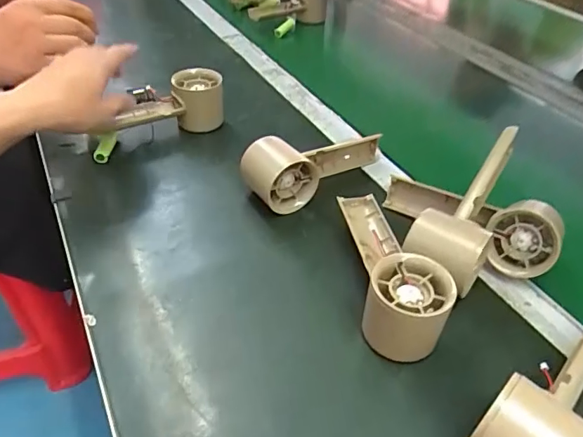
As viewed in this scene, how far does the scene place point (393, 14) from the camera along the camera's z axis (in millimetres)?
1079

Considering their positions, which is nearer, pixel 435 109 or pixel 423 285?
pixel 423 285

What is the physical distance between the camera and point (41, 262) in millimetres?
782

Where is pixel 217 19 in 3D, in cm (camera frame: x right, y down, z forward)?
(-13.2, -35.5, 85.8)

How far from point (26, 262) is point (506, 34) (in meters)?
1.557

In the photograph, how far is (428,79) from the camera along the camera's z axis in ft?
4.068

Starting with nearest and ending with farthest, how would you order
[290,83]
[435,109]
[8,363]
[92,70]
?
[92,70], [290,83], [8,363], [435,109]

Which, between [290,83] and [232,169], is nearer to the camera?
[232,169]

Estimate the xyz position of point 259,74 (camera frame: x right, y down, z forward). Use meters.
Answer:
(-0.047, -0.209, 0.702)

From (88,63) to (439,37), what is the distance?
2.992 ft

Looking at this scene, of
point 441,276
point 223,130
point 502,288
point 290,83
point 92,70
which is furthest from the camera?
point 290,83

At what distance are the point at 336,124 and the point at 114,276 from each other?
33.7 cm

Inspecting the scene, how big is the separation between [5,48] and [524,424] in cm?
59.0

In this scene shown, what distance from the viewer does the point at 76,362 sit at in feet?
3.494

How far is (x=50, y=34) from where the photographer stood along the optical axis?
0.519 meters

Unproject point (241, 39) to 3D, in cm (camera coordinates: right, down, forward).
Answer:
(-8.2, -29.6, 79.6)

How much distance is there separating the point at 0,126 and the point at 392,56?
1.000m

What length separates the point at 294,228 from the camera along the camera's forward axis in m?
0.455

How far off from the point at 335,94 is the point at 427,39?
0.249 meters

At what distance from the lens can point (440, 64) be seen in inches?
47.49

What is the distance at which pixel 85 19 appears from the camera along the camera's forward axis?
55.2cm

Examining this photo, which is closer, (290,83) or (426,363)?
(426,363)

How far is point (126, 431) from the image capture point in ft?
0.979
